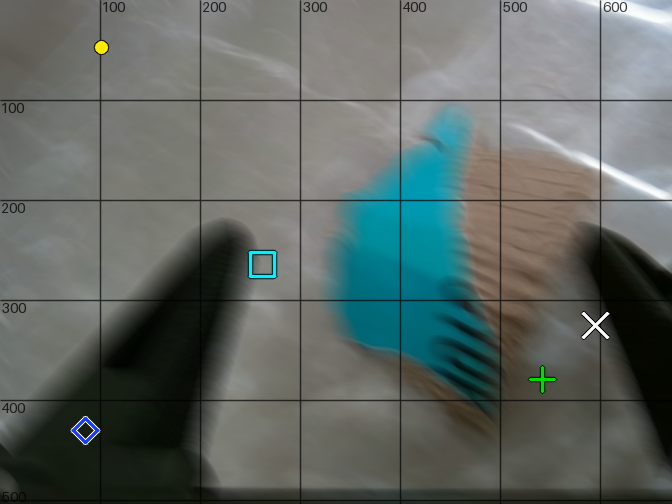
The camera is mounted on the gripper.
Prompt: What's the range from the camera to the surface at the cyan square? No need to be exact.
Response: 227 millimeters

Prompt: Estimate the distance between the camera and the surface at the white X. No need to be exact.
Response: 147 millimeters

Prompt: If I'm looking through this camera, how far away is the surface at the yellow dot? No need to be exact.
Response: 386 millimeters

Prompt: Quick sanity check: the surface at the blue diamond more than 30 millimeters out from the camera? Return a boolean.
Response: true

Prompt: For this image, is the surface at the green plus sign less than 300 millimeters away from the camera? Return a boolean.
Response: true

